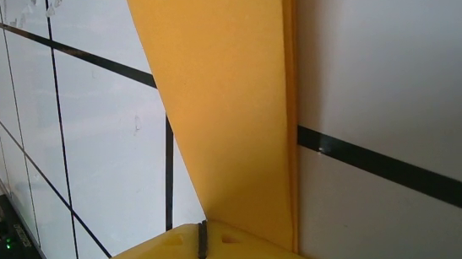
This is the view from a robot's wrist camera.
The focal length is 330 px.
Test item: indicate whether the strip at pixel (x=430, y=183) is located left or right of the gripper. right
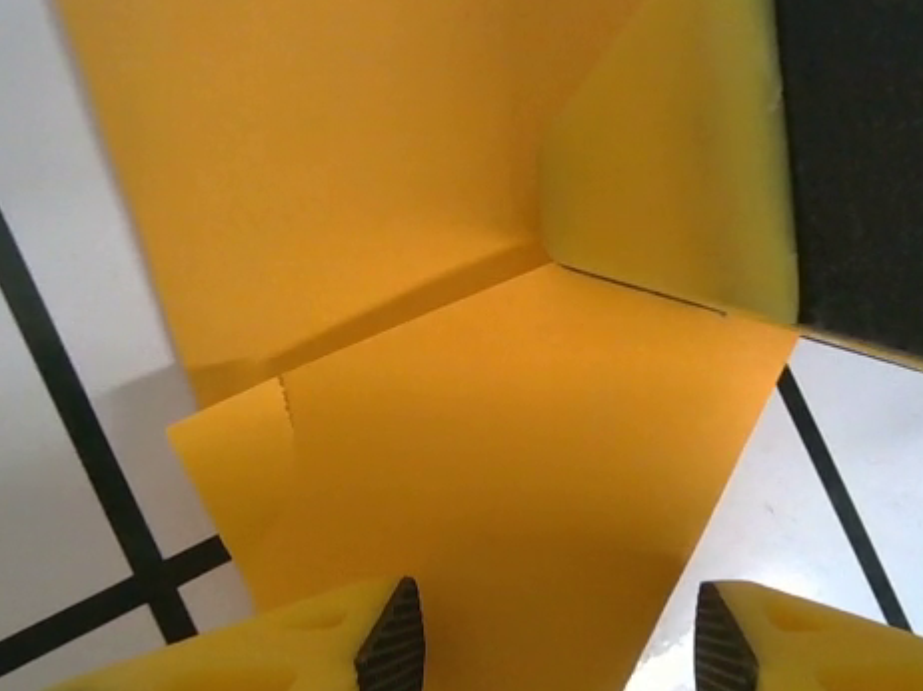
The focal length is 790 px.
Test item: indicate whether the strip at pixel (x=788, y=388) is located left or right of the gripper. right
